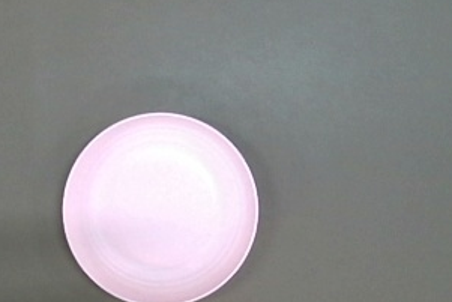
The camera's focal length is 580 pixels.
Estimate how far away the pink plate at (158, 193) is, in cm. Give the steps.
Physical size: about 19.6 cm
Edge pixels: (63, 210), (257, 210)
Size in the image = 257 - 63 = 194 px
Depth = focal length * physical size / size in the image = 580 * 19.6 / 194 = 58.6 cm
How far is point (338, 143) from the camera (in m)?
0.605
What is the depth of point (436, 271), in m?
0.615
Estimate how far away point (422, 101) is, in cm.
60.3
